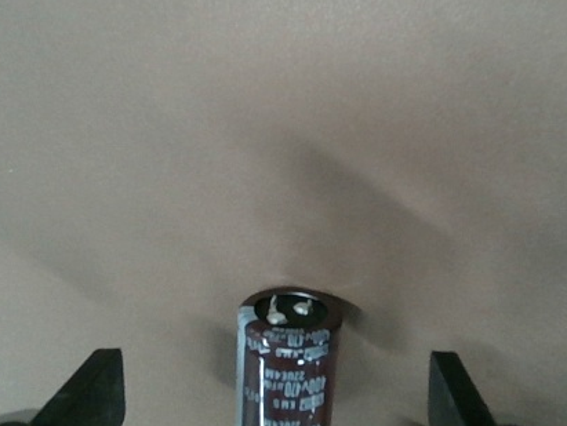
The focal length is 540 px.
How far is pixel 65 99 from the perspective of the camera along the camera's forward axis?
0.559 ft

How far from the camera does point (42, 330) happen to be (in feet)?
0.660

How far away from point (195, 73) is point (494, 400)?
134 millimetres

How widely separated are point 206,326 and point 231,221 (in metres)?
0.039

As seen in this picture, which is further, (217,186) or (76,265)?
(76,265)

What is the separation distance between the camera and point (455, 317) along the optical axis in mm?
159

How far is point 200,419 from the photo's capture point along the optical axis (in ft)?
0.640

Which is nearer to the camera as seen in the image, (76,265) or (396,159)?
(396,159)

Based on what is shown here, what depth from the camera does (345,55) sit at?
0.144 metres

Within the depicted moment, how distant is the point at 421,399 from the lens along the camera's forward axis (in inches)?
6.72

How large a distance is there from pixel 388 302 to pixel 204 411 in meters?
0.079

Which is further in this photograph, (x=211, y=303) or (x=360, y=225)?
(x=211, y=303)

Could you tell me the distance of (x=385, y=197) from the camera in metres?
0.154

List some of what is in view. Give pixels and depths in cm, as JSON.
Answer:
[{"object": "dark-brown electrolytic capacitor", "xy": [289, 388], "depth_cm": 14.9}]

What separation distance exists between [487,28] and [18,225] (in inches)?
6.45

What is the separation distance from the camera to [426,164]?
14.8 centimetres

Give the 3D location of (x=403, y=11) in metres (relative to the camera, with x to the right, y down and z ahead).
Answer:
(0.032, -0.053, 0.137)

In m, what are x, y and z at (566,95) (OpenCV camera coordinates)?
(0.073, -0.030, 0.133)
